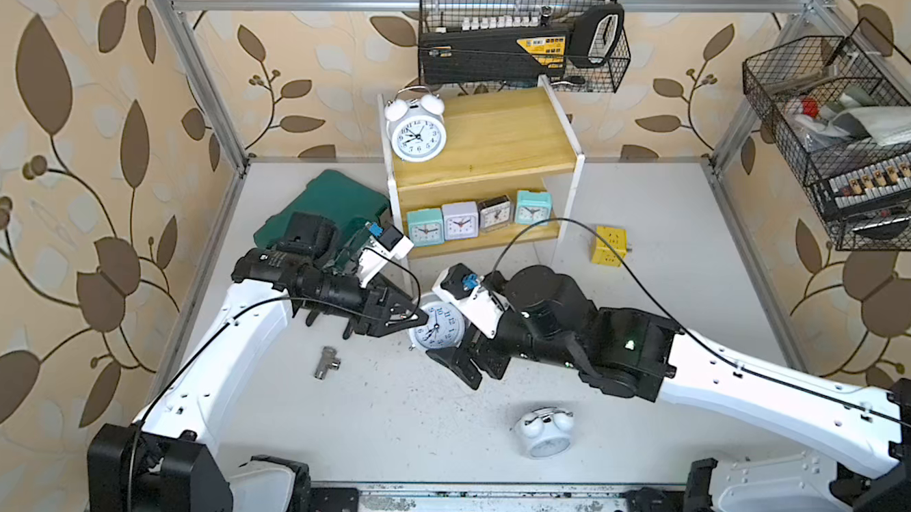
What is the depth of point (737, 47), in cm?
102.3
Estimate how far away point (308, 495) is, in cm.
69.3
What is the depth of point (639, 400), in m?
0.509
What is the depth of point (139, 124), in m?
0.902
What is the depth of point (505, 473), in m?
0.799
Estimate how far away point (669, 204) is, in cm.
115.9
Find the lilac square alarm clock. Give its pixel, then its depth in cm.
(461, 219), 86.0 cm
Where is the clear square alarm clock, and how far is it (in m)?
(494, 214), 0.875 m
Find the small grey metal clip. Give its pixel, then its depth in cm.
(328, 359), 89.9 cm
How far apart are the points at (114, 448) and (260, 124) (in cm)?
90.2
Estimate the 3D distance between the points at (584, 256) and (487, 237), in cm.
28.1
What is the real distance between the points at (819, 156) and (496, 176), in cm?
45.9
